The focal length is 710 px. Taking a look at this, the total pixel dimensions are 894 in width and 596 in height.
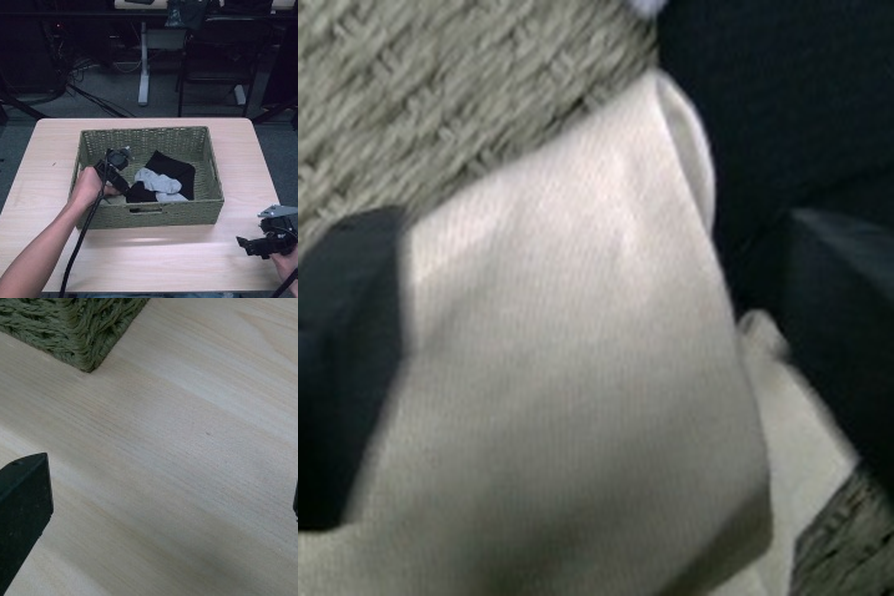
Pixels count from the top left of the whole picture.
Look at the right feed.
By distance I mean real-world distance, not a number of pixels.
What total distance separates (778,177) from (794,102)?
0.044 feet

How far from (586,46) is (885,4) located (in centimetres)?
5.5

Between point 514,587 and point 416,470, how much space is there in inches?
1.24

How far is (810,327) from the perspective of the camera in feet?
0.320

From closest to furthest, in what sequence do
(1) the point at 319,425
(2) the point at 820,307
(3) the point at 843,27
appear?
(1) the point at 319,425 → (2) the point at 820,307 → (3) the point at 843,27

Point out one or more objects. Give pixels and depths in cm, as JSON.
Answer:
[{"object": "black cloth", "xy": [859, 128], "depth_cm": 12.8}, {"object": "beige cloth", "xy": [566, 408], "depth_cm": 13.0}]

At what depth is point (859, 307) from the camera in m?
0.086

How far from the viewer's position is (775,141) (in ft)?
0.418

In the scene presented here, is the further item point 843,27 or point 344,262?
point 843,27

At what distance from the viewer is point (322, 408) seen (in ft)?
0.229

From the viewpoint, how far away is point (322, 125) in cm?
14.2

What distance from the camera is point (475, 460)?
0.408 ft

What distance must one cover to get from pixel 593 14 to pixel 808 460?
0.094 m

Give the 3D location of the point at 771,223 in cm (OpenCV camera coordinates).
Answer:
(3.2, -1.4, 13.0)

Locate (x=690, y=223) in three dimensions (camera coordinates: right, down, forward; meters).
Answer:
(0.016, -0.013, 0.124)

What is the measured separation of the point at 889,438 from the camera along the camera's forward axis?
3.24 inches

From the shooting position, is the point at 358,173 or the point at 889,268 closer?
the point at 889,268

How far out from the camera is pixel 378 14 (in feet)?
0.458
